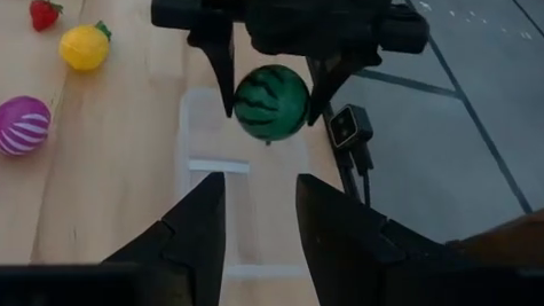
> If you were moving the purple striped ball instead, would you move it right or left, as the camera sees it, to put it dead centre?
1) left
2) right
2)
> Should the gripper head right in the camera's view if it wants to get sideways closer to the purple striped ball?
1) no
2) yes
1)
